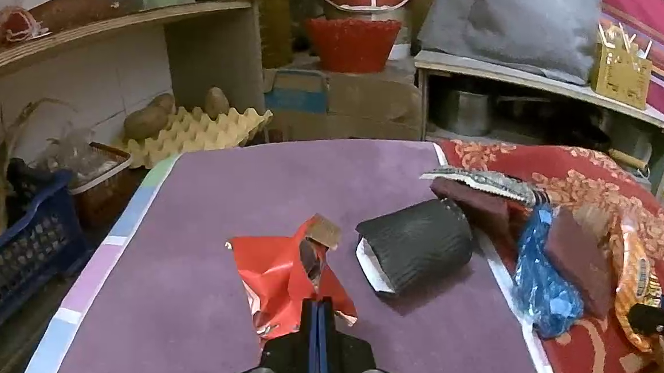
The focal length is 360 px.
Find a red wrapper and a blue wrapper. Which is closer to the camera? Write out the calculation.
Red wrapper: at (282, 272), depth: about 14.8 cm
Blue wrapper: at (550, 301), depth: about 18.9 cm
Depths: 14.8 < 18.9
Closer to the camera: red wrapper
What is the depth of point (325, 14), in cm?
88.3
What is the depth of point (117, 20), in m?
0.35
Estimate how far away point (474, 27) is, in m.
0.77
